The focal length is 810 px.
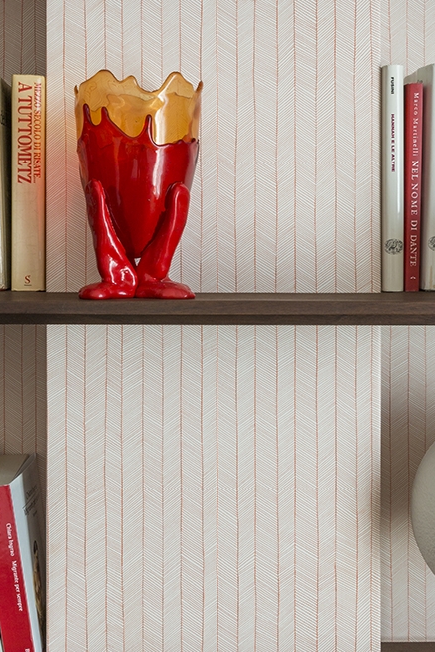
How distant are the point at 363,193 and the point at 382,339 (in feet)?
0.84

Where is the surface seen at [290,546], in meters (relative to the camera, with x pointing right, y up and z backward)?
(0.09, -0.28, -1.06)

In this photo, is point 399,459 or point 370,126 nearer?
point 370,126

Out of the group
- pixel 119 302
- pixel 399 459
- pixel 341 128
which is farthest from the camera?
pixel 399 459

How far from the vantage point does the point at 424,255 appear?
997 mm

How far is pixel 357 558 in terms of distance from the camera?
1.07 meters

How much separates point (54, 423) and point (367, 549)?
43cm

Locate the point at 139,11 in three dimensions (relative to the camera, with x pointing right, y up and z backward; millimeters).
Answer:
(-98, 397, -977)

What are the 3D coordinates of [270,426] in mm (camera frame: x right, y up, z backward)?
(67, -125, -1051)

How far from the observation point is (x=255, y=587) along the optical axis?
3.50ft

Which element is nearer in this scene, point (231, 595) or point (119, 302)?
point (119, 302)

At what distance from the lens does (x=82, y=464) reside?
1.04m

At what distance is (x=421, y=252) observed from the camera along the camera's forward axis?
1.00m

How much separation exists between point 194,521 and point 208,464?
75 mm

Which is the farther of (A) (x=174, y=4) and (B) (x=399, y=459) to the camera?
(B) (x=399, y=459)

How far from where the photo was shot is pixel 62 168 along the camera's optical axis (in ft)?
3.28

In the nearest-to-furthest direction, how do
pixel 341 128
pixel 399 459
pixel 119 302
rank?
pixel 119 302, pixel 341 128, pixel 399 459

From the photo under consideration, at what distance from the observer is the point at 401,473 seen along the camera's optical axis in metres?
1.21

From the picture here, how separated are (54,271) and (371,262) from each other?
40 centimetres

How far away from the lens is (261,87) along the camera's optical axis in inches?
39.4

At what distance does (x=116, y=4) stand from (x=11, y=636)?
79 cm

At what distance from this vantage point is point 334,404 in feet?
3.45

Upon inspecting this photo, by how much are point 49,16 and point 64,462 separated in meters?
0.56
